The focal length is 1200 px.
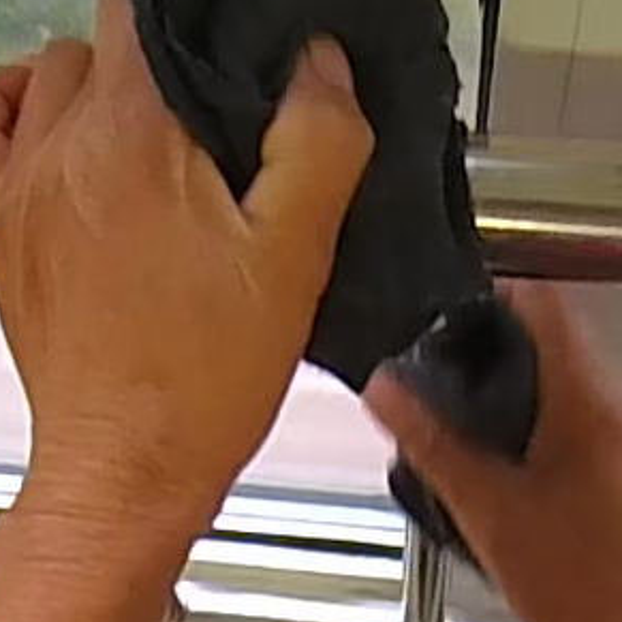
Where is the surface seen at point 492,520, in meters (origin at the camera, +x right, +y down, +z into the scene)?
(0.051, 0.059, 0.340)

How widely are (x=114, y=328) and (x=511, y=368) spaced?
130 millimetres

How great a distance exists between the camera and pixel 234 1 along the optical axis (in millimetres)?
257

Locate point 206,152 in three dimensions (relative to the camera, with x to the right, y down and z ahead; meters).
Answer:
(-0.023, -0.035, 0.261)

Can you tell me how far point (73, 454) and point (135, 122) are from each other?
0.07 m

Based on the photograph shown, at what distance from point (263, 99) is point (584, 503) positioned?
0.15 m

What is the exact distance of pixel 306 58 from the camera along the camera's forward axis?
0.881 feet

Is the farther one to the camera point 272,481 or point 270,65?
point 272,481

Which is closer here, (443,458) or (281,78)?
(281,78)

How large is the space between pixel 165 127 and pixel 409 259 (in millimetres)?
64

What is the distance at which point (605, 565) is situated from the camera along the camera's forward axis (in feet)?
1.09

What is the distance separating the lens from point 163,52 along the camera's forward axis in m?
0.25

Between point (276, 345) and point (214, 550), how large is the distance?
16.39 inches

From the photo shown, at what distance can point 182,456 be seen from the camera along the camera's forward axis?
0.26 meters

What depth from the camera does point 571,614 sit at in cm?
33.3

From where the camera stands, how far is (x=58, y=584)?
0.25 meters

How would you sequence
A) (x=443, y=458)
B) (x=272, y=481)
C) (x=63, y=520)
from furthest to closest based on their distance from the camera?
(x=272, y=481)
(x=443, y=458)
(x=63, y=520)

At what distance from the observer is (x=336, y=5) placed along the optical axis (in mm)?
269

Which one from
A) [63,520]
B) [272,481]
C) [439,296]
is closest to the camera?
[63,520]

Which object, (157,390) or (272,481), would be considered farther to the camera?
(272,481)

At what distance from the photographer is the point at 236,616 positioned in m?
0.61

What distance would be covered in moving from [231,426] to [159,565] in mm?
33

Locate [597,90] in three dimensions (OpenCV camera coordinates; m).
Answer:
(0.086, -0.066, 0.353)
